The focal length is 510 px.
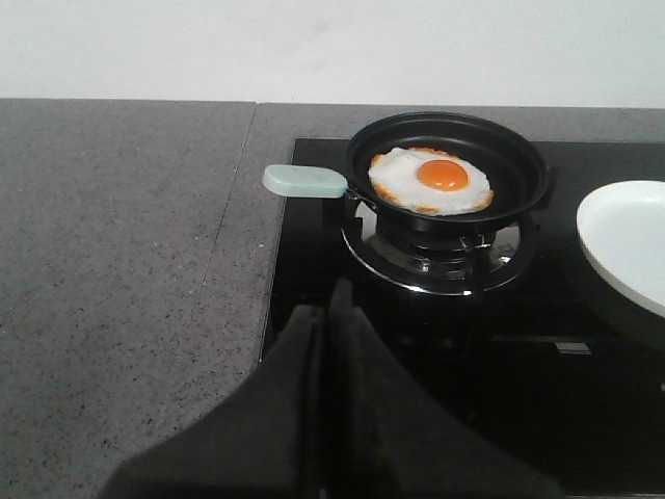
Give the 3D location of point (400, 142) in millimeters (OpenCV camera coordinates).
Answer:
(64, -79, 483)

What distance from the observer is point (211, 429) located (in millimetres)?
68

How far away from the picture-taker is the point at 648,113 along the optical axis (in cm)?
67.9

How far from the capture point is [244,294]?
429mm

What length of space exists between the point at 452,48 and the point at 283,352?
0.632 meters

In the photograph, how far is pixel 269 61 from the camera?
0.670 m

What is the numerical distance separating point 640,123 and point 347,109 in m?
0.377

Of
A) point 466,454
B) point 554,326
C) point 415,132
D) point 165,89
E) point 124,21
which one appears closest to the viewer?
point 466,454

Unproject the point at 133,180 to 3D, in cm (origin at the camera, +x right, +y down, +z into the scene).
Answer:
(-21.8, -5.0, 55.7)

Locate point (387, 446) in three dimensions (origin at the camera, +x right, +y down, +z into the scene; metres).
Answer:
(0.007, 0.027, 0.063)

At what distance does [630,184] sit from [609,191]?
0.026m

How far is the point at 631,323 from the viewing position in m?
0.401

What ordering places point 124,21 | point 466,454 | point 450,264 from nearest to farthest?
point 466,454 < point 450,264 < point 124,21

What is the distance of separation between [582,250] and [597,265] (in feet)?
0.081

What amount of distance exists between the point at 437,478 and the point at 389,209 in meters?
0.327

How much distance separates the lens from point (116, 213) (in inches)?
20.19

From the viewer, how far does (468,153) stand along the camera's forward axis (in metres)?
0.474

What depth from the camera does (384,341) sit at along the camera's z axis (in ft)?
1.267

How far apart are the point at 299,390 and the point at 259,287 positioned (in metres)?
0.359

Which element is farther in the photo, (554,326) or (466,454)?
(554,326)

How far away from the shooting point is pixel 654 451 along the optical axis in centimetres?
32.2

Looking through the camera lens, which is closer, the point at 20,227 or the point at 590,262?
the point at 590,262
